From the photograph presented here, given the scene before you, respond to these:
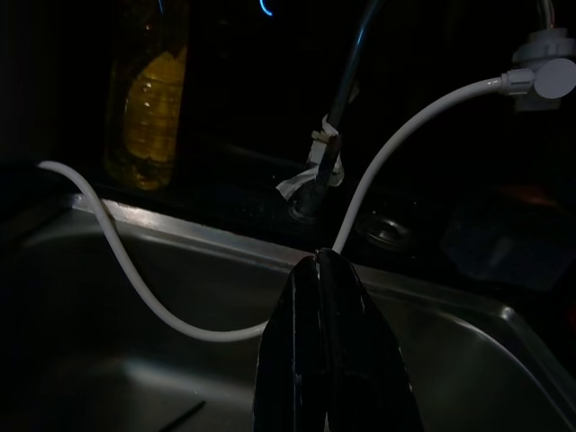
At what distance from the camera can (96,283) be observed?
375 millimetres

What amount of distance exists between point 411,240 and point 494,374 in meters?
0.17

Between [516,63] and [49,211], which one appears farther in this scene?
[49,211]

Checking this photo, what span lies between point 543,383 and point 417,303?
0.13 m

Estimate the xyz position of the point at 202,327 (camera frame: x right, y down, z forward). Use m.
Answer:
(-0.098, 0.133, 0.405)

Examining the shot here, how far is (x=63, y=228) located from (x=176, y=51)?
0.21m

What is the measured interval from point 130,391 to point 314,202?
11.67 inches

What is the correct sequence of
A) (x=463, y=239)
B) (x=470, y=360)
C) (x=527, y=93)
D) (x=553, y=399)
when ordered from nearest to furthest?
(x=527, y=93), (x=553, y=399), (x=470, y=360), (x=463, y=239)

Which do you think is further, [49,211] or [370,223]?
[370,223]

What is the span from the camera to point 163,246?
391mm

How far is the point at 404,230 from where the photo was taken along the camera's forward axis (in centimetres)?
46.0

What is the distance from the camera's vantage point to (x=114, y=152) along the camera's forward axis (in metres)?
0.42

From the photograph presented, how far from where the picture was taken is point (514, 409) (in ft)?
1.13

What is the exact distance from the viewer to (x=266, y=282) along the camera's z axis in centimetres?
40.6

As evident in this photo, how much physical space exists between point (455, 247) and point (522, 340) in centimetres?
11.8

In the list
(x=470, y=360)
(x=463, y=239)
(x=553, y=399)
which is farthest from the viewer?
(x=463, y=239)

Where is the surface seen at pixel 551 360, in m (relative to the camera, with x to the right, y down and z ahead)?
(0.255, 0.149, 0.352)

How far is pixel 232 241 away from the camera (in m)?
0.41

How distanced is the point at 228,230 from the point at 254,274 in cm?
5.7

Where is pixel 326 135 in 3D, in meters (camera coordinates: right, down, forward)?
(0.041, -0.081, 0.405)

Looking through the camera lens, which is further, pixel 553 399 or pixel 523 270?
pixel 523 270

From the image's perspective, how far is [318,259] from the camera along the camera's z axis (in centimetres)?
10.0

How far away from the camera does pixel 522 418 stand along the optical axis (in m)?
0.34
